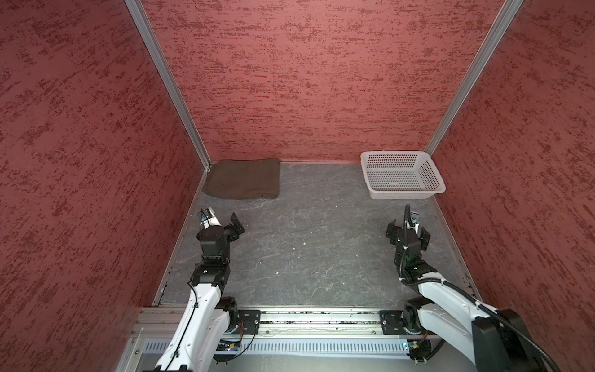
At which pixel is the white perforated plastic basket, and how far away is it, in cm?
(412, 174), 118.1 cm
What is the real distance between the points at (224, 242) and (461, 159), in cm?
100.4
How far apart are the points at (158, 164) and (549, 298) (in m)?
1.320
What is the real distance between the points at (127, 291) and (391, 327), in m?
0.864
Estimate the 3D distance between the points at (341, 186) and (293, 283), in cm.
52.6
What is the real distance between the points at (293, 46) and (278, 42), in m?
0.054
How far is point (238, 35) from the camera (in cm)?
78.7
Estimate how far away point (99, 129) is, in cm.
61.5
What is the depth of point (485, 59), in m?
0.834
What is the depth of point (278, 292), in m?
0.819
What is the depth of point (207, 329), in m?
0.573
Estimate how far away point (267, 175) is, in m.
1.182
